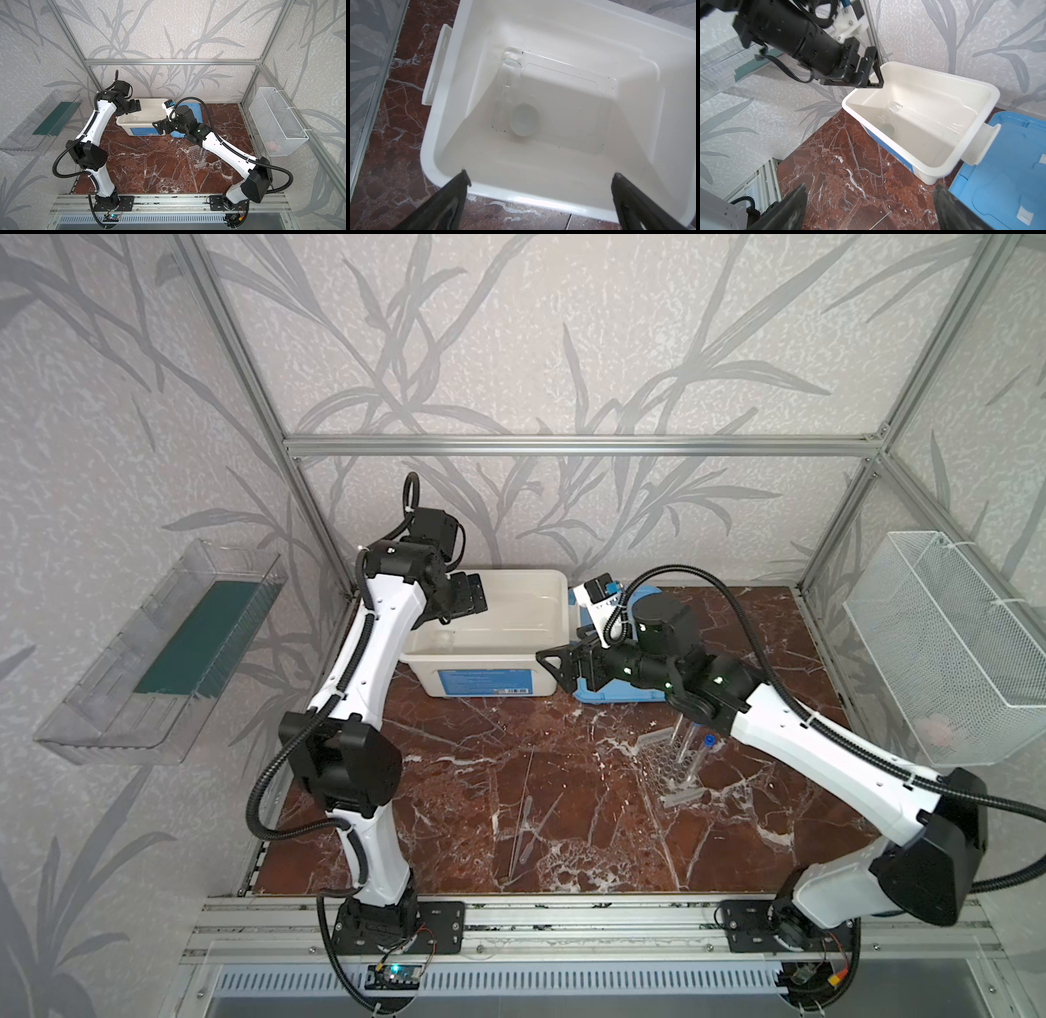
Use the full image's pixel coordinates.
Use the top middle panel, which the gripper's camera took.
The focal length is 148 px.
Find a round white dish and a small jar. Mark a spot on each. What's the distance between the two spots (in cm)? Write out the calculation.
Round white dish: pixel (525, 119), depth ≈ 32.9 cm
Small jar: pixel (510, 74), depth ≈ 33.3 cm
Difference in the image plane ≈ 10.0 cm
Depth difference = 33.3 - 32.9 = 0.4 cm
Distance = √(difference in the image plane² + depth difference²) = √(10.0² + 0.4²) = 10.0 cm
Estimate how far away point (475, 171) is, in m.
0.174
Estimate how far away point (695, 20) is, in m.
0.379
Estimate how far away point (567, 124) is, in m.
0.340
